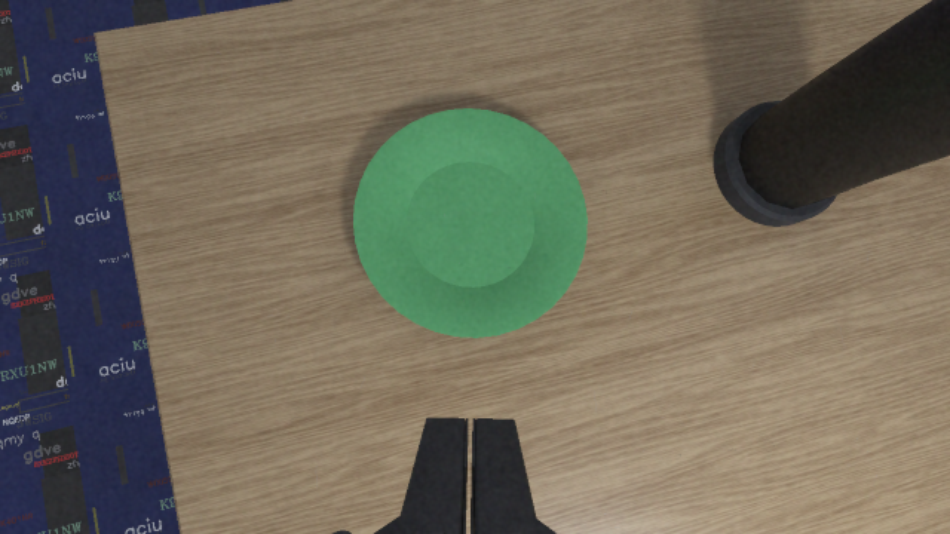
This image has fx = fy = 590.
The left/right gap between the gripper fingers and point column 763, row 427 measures 7.9 inches to the right.
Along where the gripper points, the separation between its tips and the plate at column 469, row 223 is 10.8 inches.
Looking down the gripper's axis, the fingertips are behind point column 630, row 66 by 13.5 inches.
